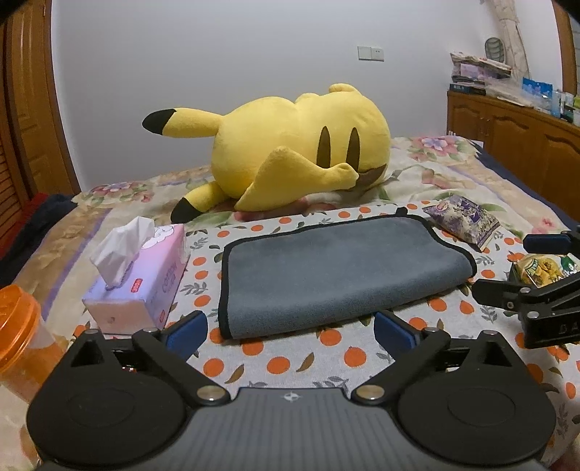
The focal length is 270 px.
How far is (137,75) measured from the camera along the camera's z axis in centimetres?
112.9

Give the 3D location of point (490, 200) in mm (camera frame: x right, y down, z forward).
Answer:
(471, -119, 509)

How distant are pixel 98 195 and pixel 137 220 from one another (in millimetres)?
558

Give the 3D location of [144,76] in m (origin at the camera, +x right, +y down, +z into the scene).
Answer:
(-0.859, -1.008, 1.146)

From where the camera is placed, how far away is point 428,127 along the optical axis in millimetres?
1587

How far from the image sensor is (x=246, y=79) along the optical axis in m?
1.291

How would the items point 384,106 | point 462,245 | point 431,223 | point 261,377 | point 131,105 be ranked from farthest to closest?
point 384,106
point 131,105
point 431,223
point 462,245
point 261,377

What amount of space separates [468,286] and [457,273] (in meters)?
0.034

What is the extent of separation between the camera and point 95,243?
469 mm

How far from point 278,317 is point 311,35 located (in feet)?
5.265

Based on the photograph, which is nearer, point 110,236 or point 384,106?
point 110,236

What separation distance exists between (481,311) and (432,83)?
1825 millimetres

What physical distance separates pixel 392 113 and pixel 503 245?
149.3cm

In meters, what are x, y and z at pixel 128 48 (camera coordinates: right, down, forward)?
(-0.957, -1.179, 1.011)

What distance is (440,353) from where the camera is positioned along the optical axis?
8.0cm

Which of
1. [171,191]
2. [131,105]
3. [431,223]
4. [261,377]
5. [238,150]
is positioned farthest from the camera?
[131,105]

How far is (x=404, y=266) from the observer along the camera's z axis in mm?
304

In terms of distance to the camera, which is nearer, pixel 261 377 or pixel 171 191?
pixel 261 377

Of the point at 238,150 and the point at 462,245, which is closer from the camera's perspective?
the point at 462,245

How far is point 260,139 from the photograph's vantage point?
0.471 metres

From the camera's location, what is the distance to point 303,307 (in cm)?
26.2

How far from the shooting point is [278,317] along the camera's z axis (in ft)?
0.836

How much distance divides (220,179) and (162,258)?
279 mm
